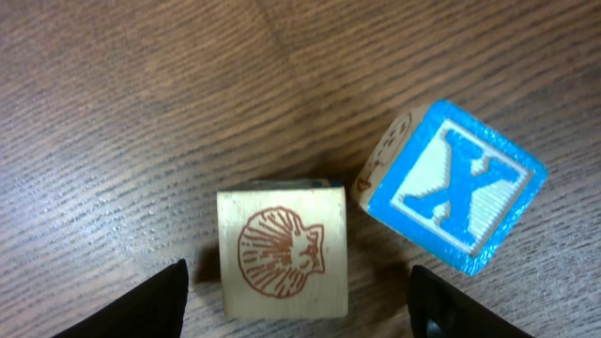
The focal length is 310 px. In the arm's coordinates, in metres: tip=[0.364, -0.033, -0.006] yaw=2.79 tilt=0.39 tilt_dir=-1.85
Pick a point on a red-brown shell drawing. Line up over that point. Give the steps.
Red-brown shell drawing: at (280, 253)
Where the gripper would land: (297, 280)
Error right in the image ≈ -0.003 m
Error up in the image ≈ 0.017 m
Image right, in the arm's axes = (cos(yaw), sin(yaw)) = (cos(2.79), sin(2.79)) = (-0.939, 0.344)
Image up, in the arm's axes = (-sin(yaw), cos(yaw)) = (-0.344, -0.939)
Move = error right × image right + error up × image up = -0.003 × (-0.939, 0.344) + 0.017 × (-0.344, -0.939) = (-0.003, -0.017) m
Target = tip + move = (0.364, -0.033) + (-0.003, -0.017) = (0.361, -0.050) m
Length of the move = √((-0.003)² + (-0.017)²) = 0.017 m
Lined up before the move (within 0.02 m)? 0.017 < 0.02, so yes
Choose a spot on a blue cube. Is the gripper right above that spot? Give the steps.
Blue cube: at (449, 182)
Where the gripper would land: (297, 280)
Error right in the image ≈ 0.033 m
Error up in the image ≈ 0.034 m
Image right, in the arm's axes = (cos(yaw), sin(yaw)) = (cos(2.79), sin(2.79)) = (-0.939, 0.344)
Image up, in the arm's axes = (-sin(yaw), cos(yaw)) = (-0.344, -0.939)
Move = error right × image right + error up × image up = 0.033 × (-0.939, 0.344) + 0.034 × (-0.344, -0.939) = (-0.043, -0.021) m
Target = tip + move = (0.364, -0.033) + (-0.043, -0.021) = (0.321, -0.054) m
Length of the move = √((-0.043)² + (-0.021)²) = 0.048 m
Lined up (within 0.02 m)? 0.048 ≥ 0.02, so no
